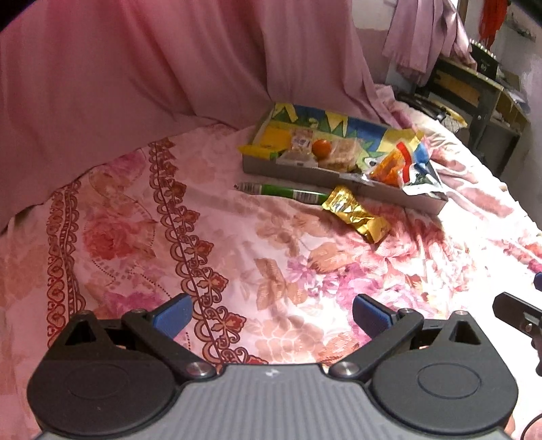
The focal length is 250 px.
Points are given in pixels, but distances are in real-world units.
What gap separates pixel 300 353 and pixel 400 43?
1001 millimetres

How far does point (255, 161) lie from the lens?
0.378 m

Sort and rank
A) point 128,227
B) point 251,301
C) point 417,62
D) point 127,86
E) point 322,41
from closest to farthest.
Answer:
point 251,301, point 128,227, point 127,86, point 322,41, point 417,62

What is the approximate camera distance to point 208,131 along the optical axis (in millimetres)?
464

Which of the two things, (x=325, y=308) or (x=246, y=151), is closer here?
(x=325, y=308)

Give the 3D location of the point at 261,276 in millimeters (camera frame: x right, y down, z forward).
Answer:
(-13, 45, 276)

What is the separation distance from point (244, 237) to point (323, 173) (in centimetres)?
15.9

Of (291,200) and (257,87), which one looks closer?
(291,200)

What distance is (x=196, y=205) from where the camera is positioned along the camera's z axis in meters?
0.325

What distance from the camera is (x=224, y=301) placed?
251mm

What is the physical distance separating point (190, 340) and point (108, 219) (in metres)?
0.202

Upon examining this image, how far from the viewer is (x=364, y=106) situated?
0.603 meters

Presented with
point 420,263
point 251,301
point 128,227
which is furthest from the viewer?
point 420,263

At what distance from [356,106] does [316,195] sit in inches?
16.89

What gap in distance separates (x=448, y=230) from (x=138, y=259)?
0.487 m

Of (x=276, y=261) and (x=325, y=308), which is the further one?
(x=276, y=261)

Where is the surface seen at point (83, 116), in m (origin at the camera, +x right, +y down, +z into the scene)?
(-0.387, -0.243, 0.362)

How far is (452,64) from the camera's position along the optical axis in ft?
2.017

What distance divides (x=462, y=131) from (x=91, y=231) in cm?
93.3

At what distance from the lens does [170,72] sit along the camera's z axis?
1.372ft

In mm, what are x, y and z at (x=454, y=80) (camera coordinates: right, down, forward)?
(726, -626, 665)

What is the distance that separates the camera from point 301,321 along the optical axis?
24.5 centimetres
